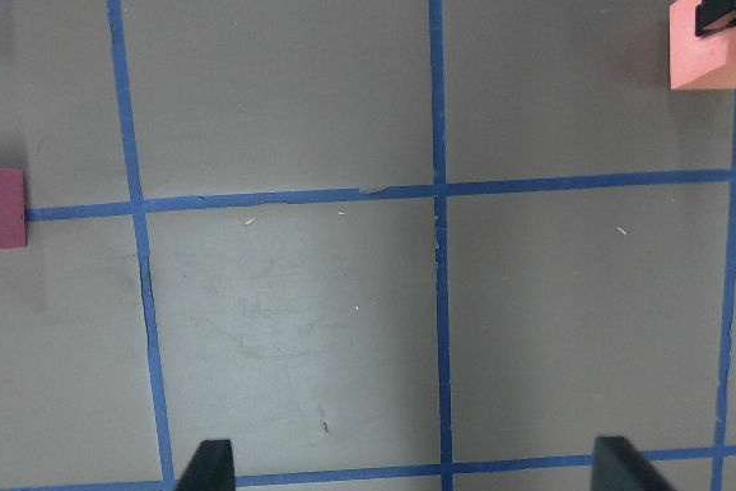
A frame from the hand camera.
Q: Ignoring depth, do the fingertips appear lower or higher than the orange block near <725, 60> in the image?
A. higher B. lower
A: B.
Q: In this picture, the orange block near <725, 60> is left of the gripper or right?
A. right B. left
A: A.
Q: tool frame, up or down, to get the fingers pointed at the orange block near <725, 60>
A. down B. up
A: B.
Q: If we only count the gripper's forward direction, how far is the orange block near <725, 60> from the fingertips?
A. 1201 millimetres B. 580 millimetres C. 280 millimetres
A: C.
